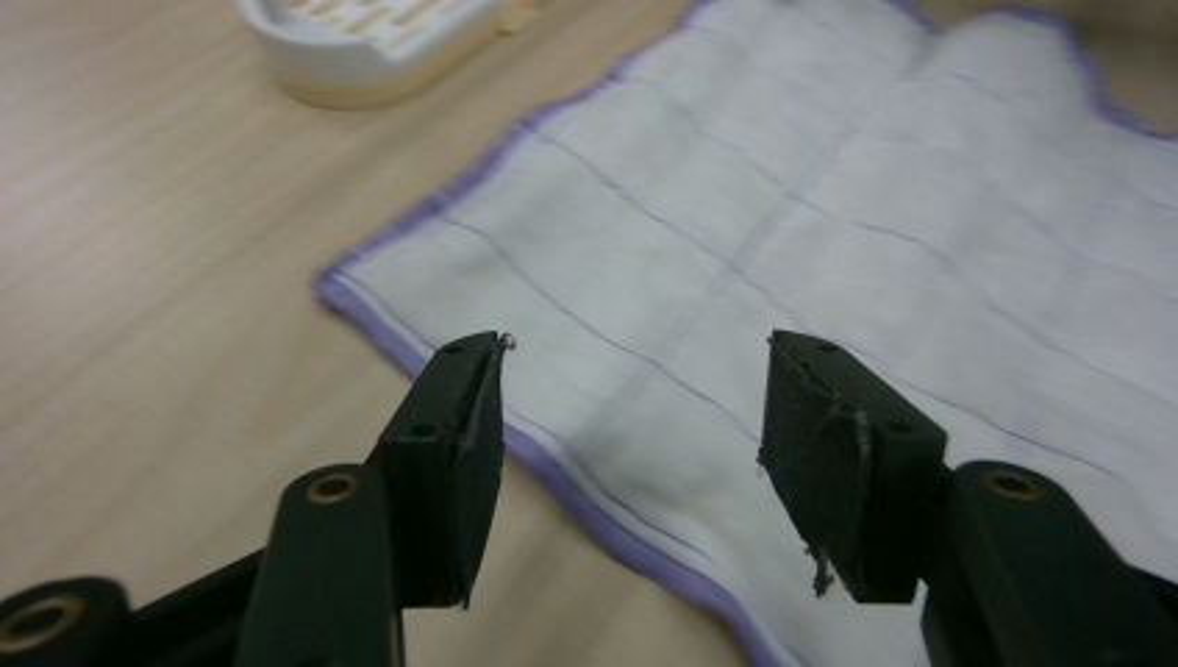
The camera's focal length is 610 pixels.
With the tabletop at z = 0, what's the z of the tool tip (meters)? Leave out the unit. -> 0.047
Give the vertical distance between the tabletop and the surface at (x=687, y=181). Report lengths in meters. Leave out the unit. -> 0.000
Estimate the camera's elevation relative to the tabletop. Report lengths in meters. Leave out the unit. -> 0.148
